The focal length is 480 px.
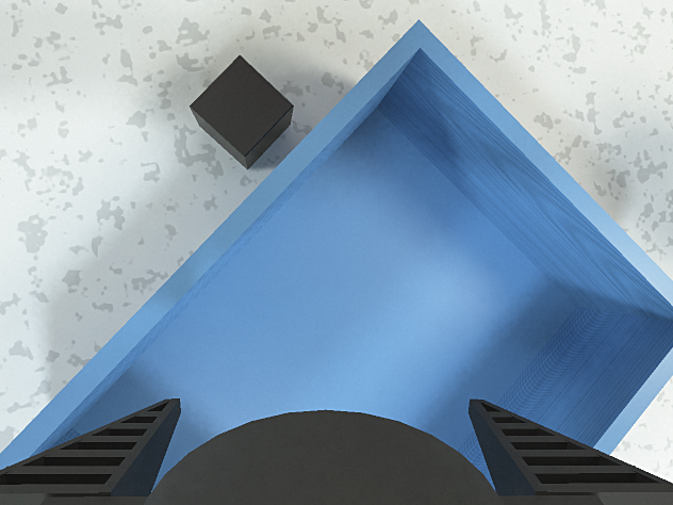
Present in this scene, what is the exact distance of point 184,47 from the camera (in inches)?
9.69

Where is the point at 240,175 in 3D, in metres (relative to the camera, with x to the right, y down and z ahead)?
(-0.050, -0.040, 0.249)

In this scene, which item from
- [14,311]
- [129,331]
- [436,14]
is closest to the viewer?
[129,331]

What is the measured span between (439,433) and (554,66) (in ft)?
0.71

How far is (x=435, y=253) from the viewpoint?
26.1 centimetres

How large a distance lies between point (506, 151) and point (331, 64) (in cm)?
11.1

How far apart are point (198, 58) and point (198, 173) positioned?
0.06 m

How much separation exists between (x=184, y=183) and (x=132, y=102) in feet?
0.16

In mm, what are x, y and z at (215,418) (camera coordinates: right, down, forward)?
(-61, 84, 243)

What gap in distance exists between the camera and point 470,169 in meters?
0.23

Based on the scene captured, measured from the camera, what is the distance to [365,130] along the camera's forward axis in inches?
10.08

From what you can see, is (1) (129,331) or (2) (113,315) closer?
(1) (129,331)

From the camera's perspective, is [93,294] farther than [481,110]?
Yes

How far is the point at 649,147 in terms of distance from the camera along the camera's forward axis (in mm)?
284

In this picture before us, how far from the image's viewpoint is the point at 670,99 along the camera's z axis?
0.940 feet

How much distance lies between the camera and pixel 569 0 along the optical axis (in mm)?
278

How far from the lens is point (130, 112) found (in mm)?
242
